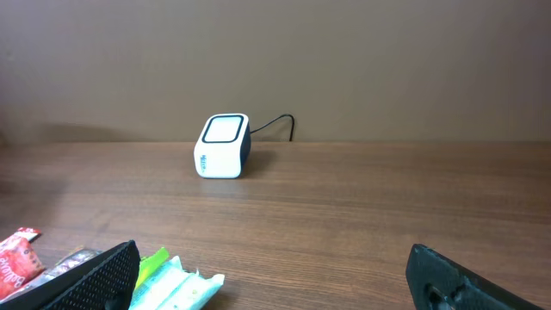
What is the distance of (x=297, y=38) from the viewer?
1.787 ft

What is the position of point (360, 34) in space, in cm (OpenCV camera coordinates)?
(16.3, -22.2, 51.8)

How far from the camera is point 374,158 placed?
53.4cm

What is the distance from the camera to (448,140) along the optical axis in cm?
57.0

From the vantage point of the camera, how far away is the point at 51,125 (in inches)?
31.06

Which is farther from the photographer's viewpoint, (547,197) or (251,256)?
(547,197)

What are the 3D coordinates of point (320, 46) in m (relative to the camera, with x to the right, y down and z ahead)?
(0.093, -0.210, 0.542)

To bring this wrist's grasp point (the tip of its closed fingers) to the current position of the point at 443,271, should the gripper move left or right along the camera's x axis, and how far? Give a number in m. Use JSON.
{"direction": "right", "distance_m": 0.047}

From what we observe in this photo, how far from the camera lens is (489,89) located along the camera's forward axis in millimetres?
512

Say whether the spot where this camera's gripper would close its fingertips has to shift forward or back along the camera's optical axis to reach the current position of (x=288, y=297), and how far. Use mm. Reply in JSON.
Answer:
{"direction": "forward", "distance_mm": 191}

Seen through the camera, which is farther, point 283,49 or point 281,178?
point 283,49

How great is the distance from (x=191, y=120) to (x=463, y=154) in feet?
1.92

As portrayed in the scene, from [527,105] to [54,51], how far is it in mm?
1031

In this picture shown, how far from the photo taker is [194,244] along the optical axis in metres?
0.37

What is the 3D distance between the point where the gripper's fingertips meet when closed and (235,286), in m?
0.24

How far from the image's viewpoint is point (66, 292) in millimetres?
63

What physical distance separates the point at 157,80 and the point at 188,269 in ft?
1.57

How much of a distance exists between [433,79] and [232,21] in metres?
0.41

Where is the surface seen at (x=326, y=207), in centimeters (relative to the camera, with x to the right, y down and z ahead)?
(8.0, 8.0, 41.4)

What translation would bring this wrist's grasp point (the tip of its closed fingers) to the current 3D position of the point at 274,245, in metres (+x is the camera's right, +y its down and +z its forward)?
(0.002, 0.082, 0.260)

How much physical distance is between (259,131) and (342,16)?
11.55 inches

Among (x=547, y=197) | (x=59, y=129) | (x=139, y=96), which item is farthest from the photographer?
(x=59, y=129)

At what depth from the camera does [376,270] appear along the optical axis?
1.000ft

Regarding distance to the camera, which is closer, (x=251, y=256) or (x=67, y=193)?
(x=251, y=256)

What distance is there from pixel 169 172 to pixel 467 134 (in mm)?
606

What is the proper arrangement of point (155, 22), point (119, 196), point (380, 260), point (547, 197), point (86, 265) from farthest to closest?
point (155, 22) > point (119, 196) > point (547, 197) > point (380, 260) > point (86, 265)

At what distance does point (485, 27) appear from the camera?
0.47 meters
